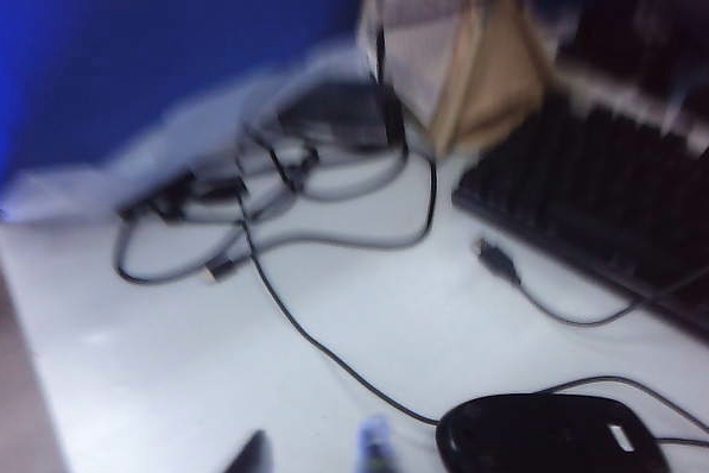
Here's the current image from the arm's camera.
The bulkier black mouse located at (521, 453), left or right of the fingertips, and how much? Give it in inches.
right by 3.0
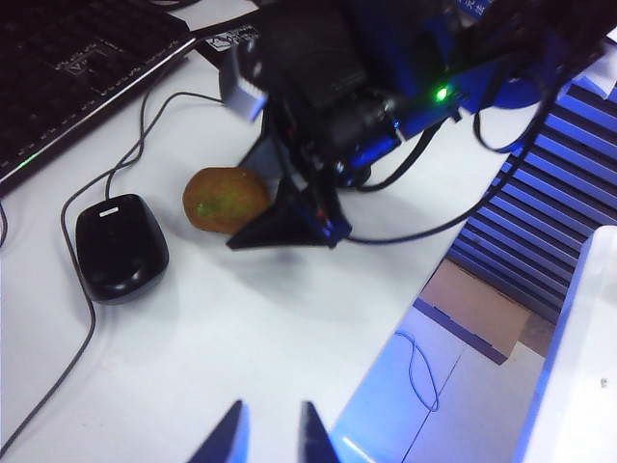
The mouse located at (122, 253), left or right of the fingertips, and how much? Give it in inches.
left by 5.0
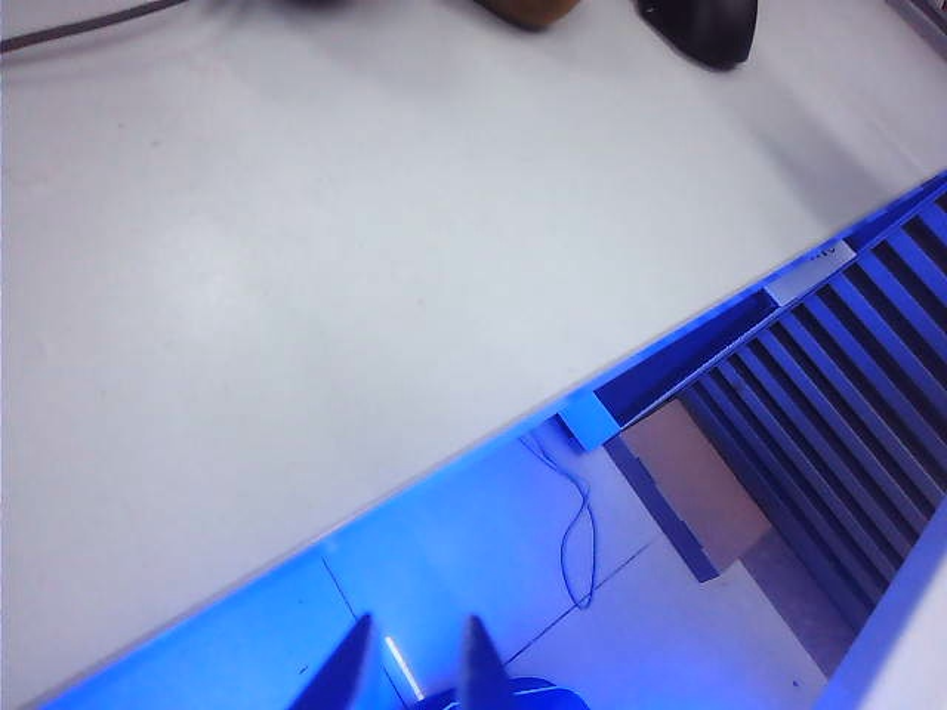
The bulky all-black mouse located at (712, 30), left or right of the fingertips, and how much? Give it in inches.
right by 4.6
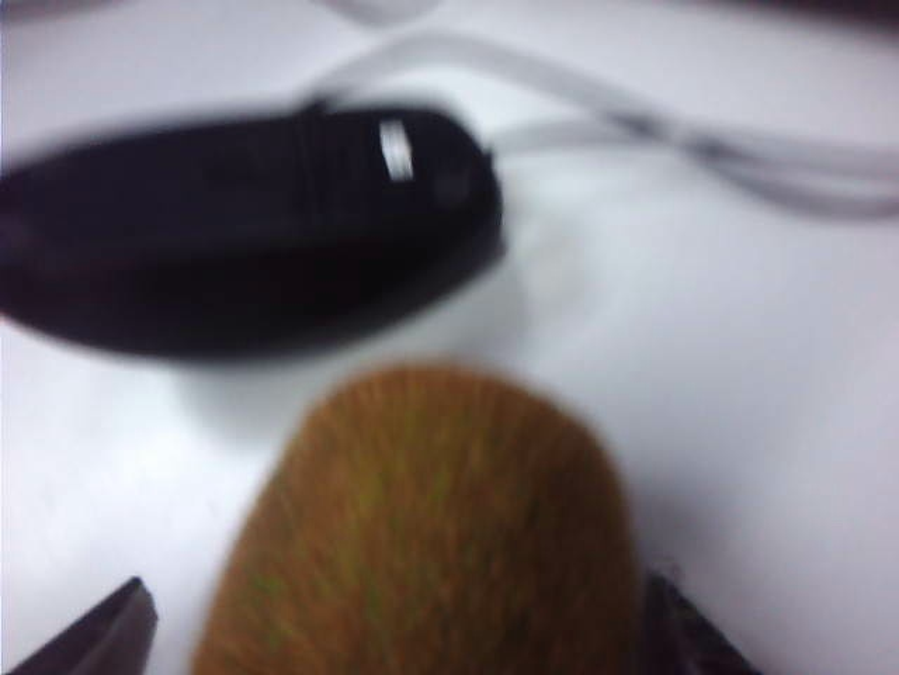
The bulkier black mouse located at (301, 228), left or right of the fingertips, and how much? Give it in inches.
left by 0.9
